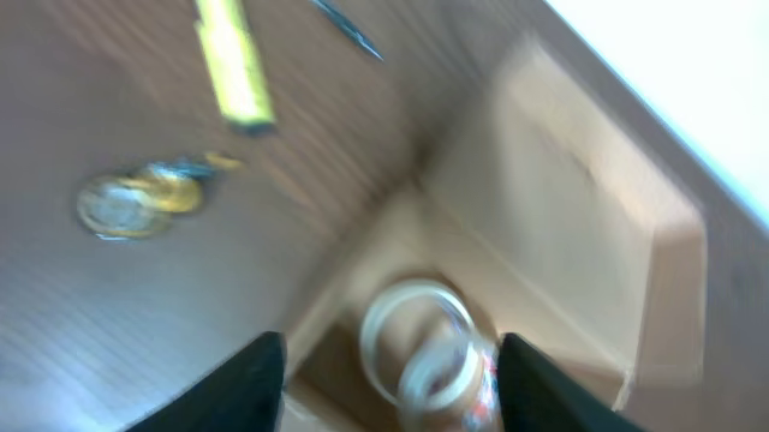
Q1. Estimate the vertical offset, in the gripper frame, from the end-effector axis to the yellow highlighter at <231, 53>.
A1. 54 mm up

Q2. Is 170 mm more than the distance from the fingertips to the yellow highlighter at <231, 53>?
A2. no

